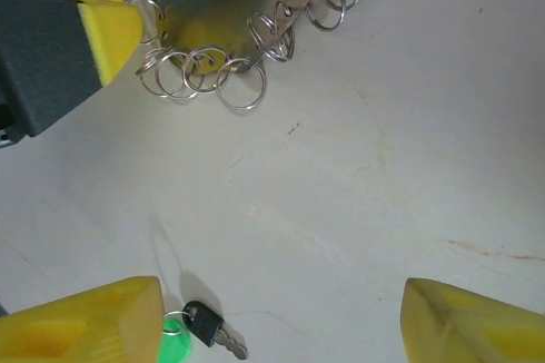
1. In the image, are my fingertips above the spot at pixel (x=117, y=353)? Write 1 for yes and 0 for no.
1.
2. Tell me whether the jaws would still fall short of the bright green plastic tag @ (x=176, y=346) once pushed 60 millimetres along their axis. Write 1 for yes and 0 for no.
1
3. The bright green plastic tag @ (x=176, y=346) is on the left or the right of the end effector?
Left.
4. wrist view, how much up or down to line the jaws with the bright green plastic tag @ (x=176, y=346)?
126 millimetres down.
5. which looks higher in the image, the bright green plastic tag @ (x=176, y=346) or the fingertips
The fingertips.
